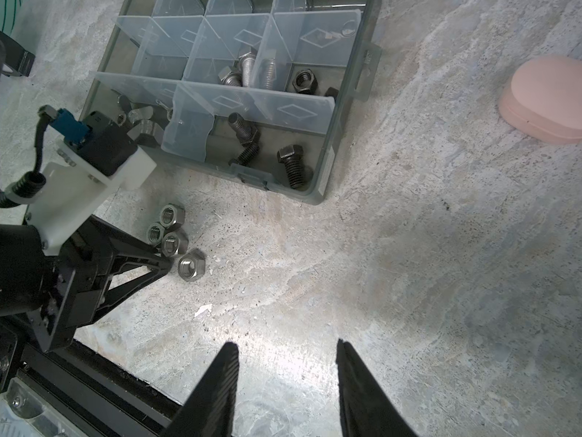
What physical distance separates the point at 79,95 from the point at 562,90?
554 millimetres

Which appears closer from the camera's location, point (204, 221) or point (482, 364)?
point (482, 364)

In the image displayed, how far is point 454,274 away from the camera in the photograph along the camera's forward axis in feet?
0.597

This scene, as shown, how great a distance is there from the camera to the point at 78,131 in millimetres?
157

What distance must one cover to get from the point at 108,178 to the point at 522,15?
0.335m

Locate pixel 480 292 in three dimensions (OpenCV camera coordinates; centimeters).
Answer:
(13.1, 4.8, 17.6)

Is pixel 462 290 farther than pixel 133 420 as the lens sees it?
No

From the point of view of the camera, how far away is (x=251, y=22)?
8.34 inches

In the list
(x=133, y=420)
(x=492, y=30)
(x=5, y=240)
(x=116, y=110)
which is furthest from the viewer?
(x=116, y=110)

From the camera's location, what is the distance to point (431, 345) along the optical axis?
179mm

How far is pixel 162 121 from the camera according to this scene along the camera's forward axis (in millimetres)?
295

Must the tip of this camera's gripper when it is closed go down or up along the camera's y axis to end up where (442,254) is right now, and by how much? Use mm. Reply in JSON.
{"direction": "up", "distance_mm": 25}

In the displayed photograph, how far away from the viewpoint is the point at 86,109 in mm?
278

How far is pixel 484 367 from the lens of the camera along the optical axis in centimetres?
16.9

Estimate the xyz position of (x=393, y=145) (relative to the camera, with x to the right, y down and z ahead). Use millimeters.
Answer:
(86, -58, 210)

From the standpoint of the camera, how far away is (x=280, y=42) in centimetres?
21.8

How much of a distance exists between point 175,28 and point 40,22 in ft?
1.445

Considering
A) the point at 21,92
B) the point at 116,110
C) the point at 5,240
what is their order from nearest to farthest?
the point at 5,240 → the point at 116,110 → the point at 21,92

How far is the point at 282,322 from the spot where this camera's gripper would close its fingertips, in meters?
0.125

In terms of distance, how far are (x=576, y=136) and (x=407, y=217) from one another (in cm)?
10.5

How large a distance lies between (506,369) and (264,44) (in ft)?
0.914

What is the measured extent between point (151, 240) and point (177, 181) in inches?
2.68

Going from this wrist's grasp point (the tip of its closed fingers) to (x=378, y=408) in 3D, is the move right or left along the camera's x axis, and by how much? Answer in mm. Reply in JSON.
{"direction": "right", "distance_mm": 26}

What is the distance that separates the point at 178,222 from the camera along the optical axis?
26.0cm

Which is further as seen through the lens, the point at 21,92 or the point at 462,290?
the point at 21,92

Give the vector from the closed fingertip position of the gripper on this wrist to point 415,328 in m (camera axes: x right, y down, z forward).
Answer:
(0.094, 0.026, 0.089)

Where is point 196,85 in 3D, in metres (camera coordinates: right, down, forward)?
(-0.083, -0.109, 0.212)
